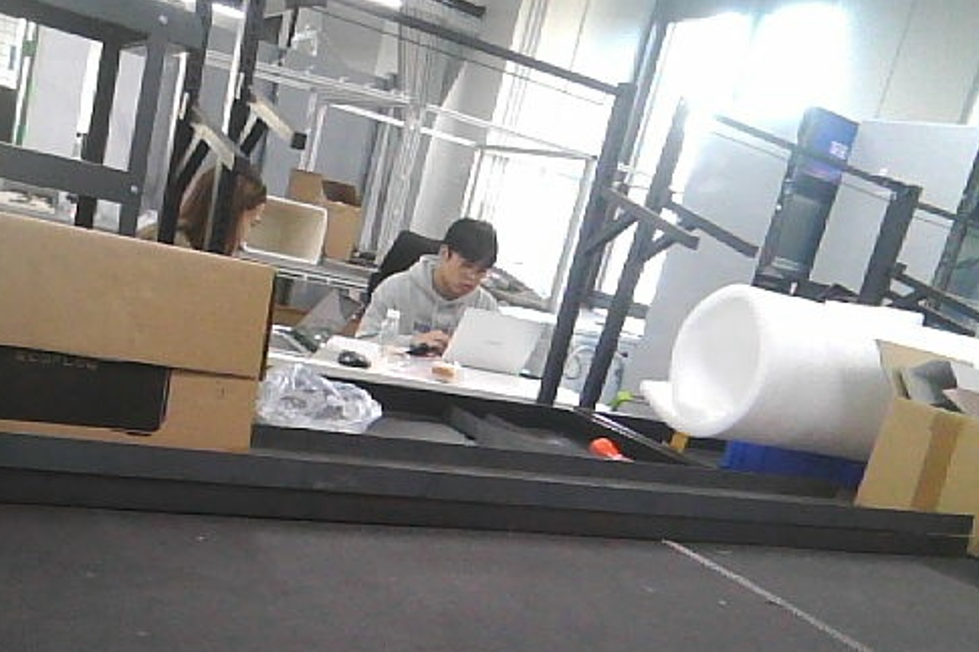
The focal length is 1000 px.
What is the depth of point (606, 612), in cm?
112.8
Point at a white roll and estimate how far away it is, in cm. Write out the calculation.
Position in the image: (770, 368)
Endpoints: (823, 452), (844, 306)
Size in pixels = sqrt((844 - 823)^2 + (452 - 306)^2) = 148 px
Physical size ≈ 28.4 cm
Distance from the camera = focal length * physical size / size in pixels = 1000 * 28.4 / 148 = 191.9 cm
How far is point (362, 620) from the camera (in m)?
0.963
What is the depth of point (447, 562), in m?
1.179
